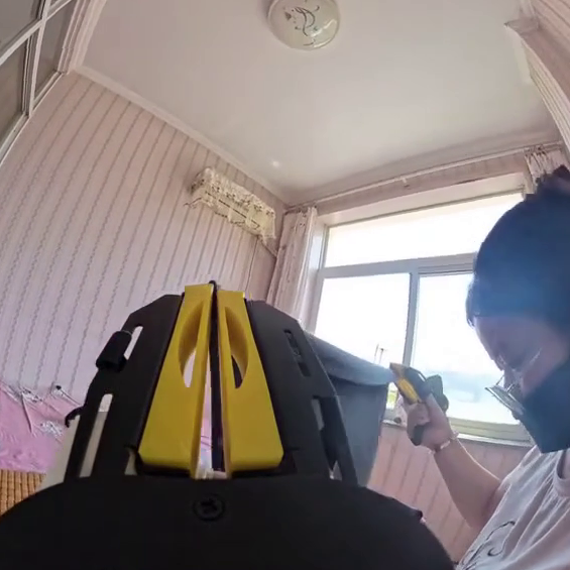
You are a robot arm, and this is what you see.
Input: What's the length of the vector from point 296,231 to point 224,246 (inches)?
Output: 33.4 inches
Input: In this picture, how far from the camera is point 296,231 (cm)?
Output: 306.5 centimeters from the camera.
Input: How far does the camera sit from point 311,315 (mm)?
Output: Around 2958 millimeters.
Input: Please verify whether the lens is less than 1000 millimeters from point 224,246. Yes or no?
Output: No.
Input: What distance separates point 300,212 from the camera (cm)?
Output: Roughly 312.2 centimeters.
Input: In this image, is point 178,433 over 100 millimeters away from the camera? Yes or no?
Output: No.
